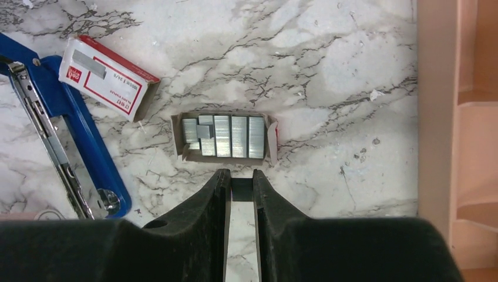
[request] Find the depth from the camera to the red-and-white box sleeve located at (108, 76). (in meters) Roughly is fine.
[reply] 0.19 meters
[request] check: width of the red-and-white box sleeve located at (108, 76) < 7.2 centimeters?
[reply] yes
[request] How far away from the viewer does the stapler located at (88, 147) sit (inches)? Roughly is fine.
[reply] 9 inches
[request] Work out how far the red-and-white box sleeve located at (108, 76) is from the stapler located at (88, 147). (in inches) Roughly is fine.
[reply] 3 inches
